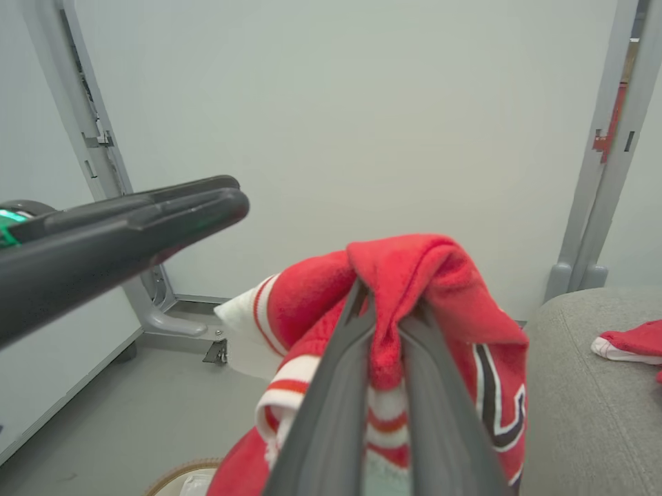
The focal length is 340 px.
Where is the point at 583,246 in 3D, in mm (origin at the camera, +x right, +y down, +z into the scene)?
(504, -2, 617)

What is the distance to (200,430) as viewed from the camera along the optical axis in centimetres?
68.3

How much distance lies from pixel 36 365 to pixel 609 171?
3.524ft

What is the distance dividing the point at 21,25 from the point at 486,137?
2.606 feet

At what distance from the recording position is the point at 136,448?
0.666m

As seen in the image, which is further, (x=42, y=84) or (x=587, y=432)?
(x=42, y=84)

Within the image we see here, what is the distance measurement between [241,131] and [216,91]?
0.269 feet

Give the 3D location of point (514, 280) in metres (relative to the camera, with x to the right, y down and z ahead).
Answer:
(0.394, 0.070, 0.688)

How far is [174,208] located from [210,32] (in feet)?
2.117

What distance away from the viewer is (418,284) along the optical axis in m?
0.087

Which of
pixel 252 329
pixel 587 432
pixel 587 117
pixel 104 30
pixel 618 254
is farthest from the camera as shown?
pixel 104 30

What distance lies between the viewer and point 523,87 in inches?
20.75

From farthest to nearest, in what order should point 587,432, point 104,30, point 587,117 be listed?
point 104,30 > point 587,117 > point 587,432

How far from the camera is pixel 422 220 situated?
68.5cm

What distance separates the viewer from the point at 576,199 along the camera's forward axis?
1.907 feet

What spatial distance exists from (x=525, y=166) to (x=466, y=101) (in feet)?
0.529

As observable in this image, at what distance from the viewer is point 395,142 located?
62.9 cm

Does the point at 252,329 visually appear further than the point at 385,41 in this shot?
No

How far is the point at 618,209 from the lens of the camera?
1.849 ft

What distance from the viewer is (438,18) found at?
51.6cm

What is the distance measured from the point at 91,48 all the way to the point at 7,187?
12.57 inches

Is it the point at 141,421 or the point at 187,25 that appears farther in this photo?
the point at 141,421

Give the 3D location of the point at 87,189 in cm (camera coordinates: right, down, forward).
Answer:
(-47.0, -11.4, 71.0)
